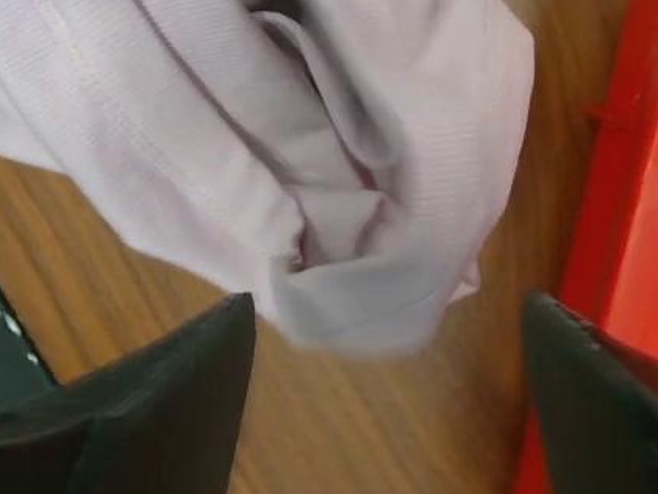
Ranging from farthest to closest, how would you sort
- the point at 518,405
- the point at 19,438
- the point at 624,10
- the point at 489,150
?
the point at 518,405
the point at 624,10
the point at 489,150
the point at 19,438

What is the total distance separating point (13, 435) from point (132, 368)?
3.3cm

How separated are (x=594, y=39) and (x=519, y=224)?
70mm

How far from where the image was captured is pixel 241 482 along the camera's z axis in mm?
276

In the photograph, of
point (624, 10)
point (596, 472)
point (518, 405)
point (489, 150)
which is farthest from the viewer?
point (518, 405)

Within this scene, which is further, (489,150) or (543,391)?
(489,150)

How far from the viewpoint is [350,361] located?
0.822ft

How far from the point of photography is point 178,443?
0.321ft

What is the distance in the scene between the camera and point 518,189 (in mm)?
220

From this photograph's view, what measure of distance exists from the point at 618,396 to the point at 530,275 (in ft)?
0.509

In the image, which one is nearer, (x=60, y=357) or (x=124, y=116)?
(x=124, y=116)

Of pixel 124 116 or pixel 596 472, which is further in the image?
pixel 124 116

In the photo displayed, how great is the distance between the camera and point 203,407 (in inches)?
4.29

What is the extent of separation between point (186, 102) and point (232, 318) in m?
0.077

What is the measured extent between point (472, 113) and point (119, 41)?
9.7cm

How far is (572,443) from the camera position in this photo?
10.2cm

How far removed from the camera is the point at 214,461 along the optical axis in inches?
4.57

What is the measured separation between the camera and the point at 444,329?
0.794 feet

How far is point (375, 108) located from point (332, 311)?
67 mm

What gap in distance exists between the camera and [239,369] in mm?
134

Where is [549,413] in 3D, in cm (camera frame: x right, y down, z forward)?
(4.3, 3.2, 11.6)

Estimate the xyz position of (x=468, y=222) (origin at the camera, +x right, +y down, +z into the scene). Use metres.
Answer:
(0.042, -0.007, 0.183)

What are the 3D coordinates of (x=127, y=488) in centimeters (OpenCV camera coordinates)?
(-2.5, 3.0, 8.0)
